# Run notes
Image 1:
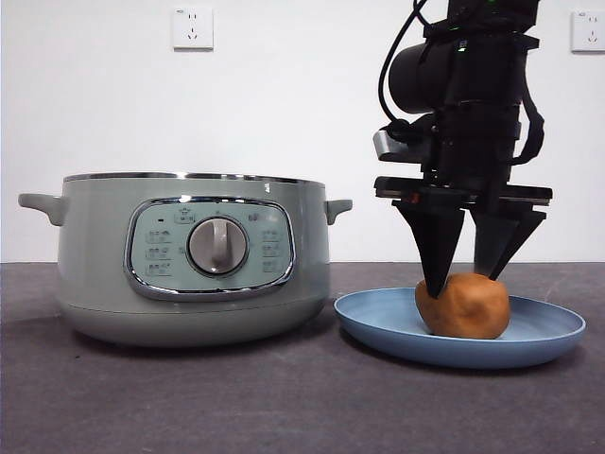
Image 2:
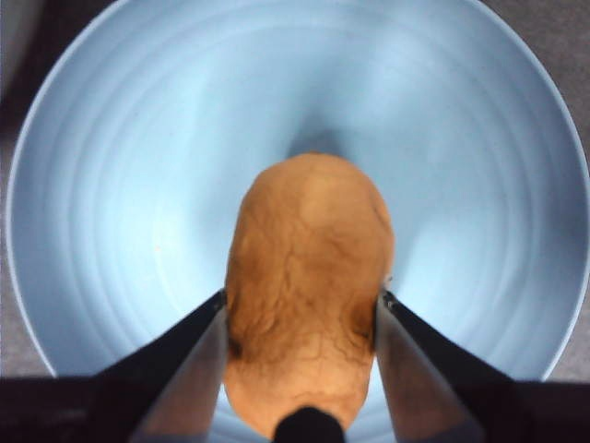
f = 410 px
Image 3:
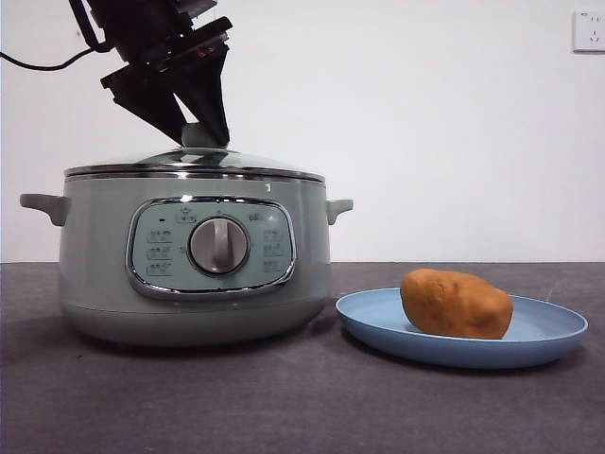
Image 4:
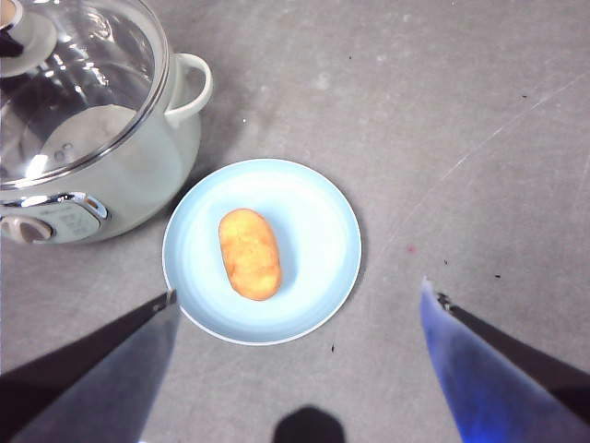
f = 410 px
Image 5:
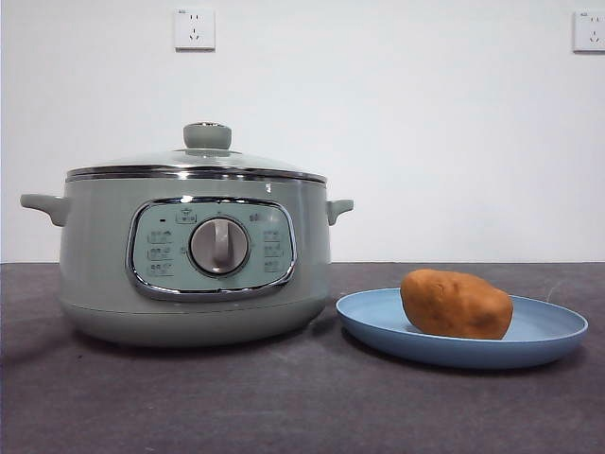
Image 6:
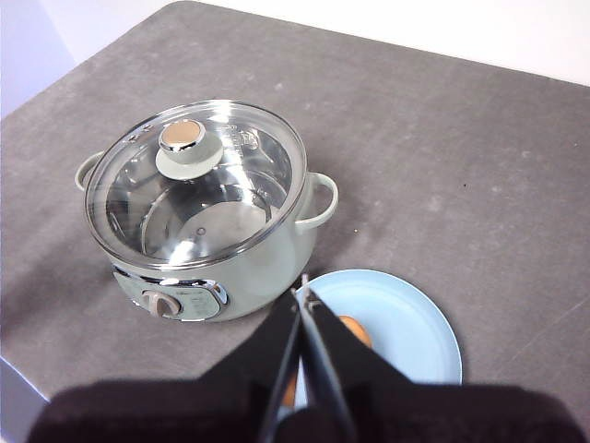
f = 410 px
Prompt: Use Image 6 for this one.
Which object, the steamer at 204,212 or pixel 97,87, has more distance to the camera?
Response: Pixel 97,87, I'd say.

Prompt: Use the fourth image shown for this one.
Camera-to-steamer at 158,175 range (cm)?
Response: 39.5 centimeters or so.

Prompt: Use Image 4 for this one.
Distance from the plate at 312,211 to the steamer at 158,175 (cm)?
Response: Straight line: 16.3 centimeters.

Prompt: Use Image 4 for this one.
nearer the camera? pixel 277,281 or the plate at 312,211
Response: I'd say pixel 277,281.

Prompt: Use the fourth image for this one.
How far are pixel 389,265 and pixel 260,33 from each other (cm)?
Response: Approximately 36.4 centimeters.

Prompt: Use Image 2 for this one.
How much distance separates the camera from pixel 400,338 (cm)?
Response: I'd say 10.2 centimeters.

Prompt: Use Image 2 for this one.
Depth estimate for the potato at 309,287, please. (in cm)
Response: It's roughly 11.0 centimeters from the lens.

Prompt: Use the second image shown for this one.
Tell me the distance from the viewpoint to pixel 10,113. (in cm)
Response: Its depth is about 14.9 centimeters.

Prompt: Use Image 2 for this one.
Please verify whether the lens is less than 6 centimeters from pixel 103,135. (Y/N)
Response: N

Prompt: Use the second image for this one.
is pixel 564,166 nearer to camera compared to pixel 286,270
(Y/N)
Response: N

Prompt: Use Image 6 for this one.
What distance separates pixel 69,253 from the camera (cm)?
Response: Roughly 57.2 centimeters.

